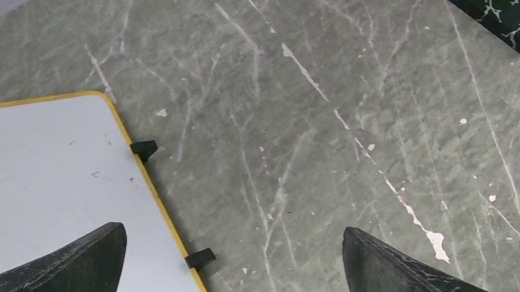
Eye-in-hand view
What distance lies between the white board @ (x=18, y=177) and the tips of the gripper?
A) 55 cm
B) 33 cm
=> B) 33 cm
